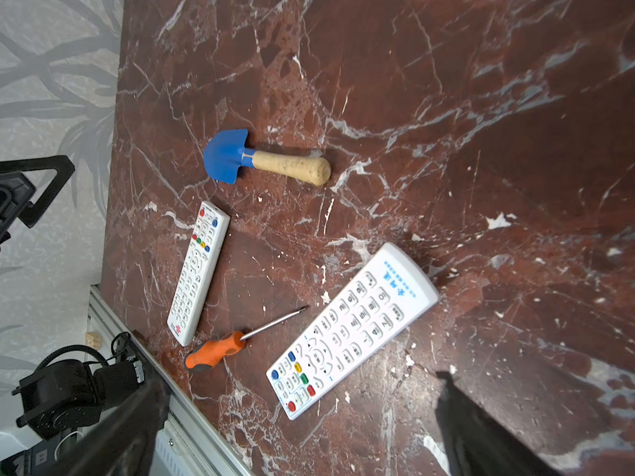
Suppose you skip the white remote control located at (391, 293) except when it is farther from the camera than the blue toy shovel. Do you skip the white remote control?
Yes

Would choosing the white remote control be an error if the request was for whichever of the white remote control and the blue toy shovel is further right in the image?
No

If a depth cutoff kept only the closer of the blue toy shovel and the white remote control, would the blue toy shovel be cut out?
Yes

After rotating the image 360 degrees, is the blue toy shovel on the left or right of the white remote control?
Left

